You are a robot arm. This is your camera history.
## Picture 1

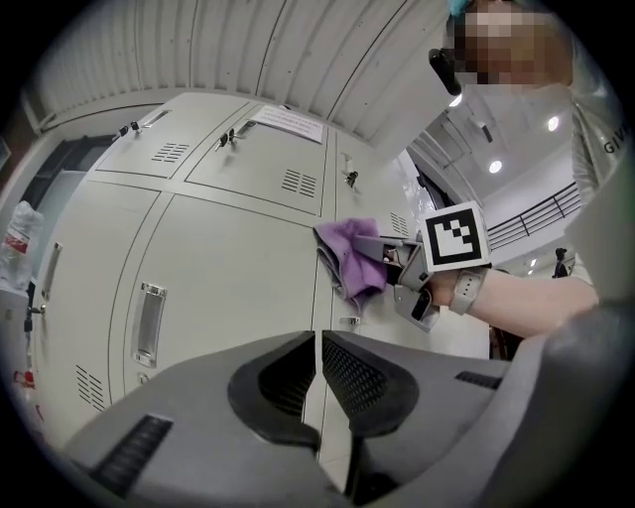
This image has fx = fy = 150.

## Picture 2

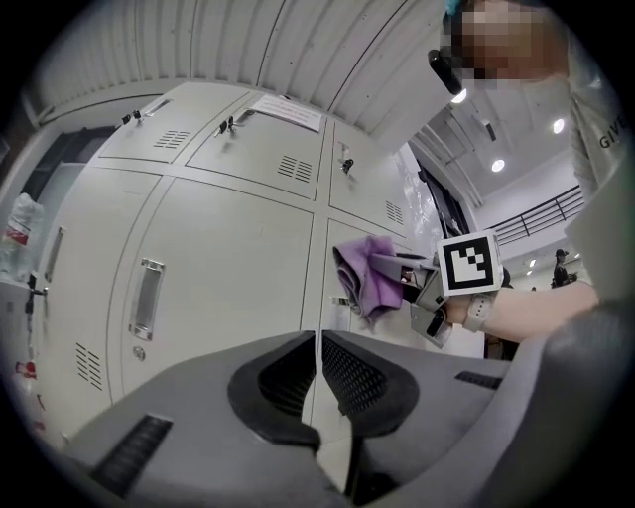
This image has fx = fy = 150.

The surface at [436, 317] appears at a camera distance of 7 in.
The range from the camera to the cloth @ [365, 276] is 10 in.
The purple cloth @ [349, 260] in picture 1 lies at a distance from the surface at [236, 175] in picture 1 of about 10 in.
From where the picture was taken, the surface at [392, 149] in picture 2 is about 48 in away.
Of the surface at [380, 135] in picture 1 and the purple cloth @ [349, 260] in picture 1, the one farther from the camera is the surface at [380, 135] in picture 1.
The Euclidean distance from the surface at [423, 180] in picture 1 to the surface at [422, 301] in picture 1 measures 99 in.
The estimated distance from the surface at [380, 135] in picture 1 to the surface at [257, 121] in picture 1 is 55 in.
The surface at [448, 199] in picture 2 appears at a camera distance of 132 in.
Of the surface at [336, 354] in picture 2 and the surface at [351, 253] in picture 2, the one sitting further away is the surface at [351, 253] in picture 2.
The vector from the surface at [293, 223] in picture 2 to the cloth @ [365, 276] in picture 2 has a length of 6 in.
